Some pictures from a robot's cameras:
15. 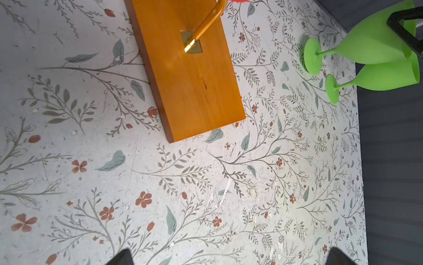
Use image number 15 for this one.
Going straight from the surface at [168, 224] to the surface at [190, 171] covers 6.5 cm.
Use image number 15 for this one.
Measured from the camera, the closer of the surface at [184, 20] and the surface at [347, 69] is the surface at [184, 20].
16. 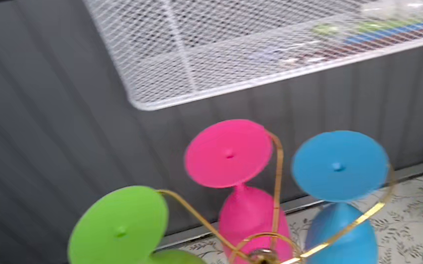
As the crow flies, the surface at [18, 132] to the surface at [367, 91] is 51.9 cm.
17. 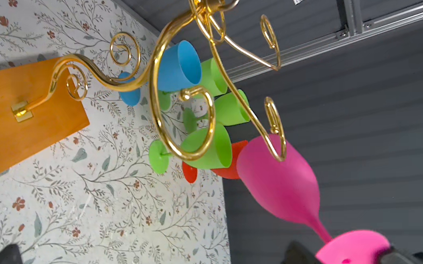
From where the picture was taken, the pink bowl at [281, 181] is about 35.2 cm away.
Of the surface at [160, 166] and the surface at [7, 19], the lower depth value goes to the surface at [7, 19].
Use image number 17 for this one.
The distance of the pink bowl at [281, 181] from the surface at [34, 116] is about 34.2 cm.
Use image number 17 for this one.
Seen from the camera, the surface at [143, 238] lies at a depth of 54.3 cm.
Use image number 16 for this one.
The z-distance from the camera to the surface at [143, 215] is 26.9 cm.
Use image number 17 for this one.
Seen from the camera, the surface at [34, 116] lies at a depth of 34.9 cm.
